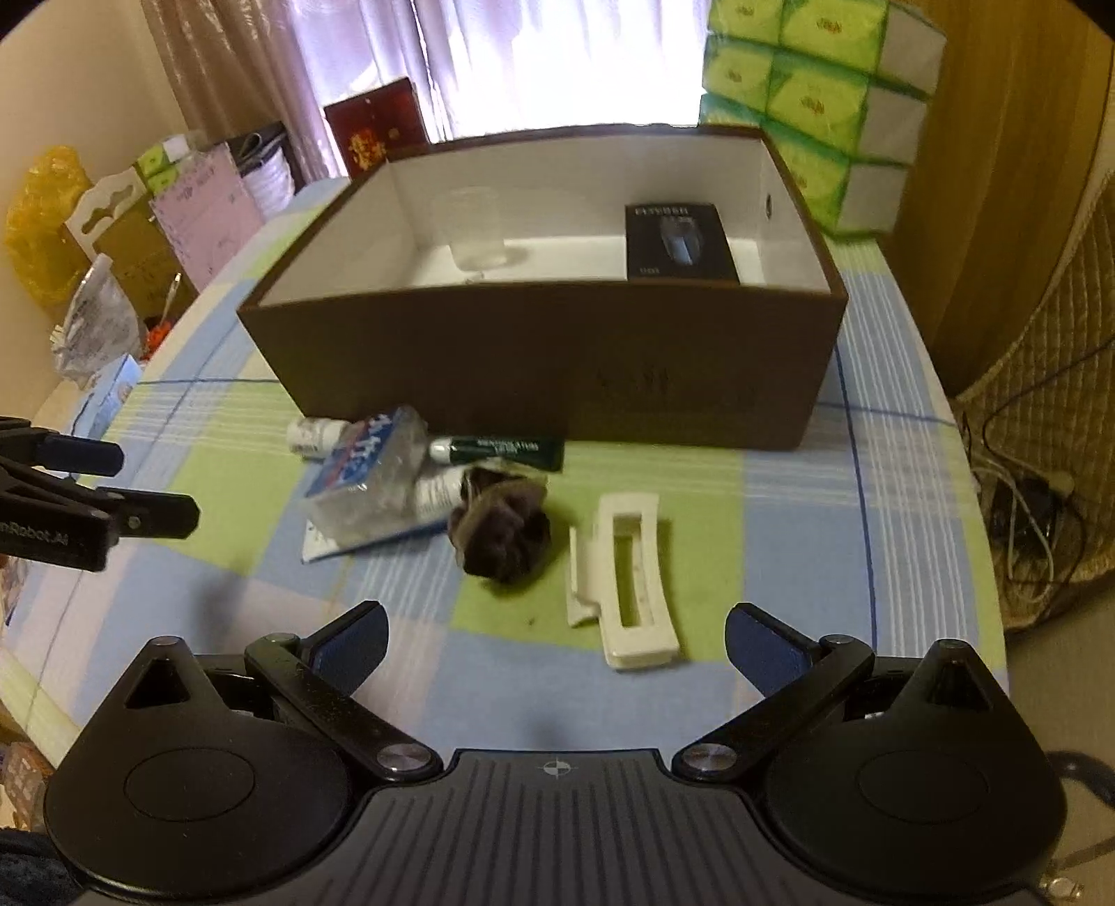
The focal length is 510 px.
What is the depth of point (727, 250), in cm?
34.7
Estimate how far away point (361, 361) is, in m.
0.274
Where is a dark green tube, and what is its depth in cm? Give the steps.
Pixel: (499, 451)
Edges: (430, 448), (564, 456)
Size in the image = √((564 - 430)² + (456 - 448)²) = 134 px
True size ≈ 8.1 cm
Distance from the camera = focal length × true size / size in the image = 510 × 8.1 / 134 = 30.8 cm
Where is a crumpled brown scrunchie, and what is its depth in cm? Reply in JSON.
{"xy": [502, 534], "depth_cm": 24.3}
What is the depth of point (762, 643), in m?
0.098
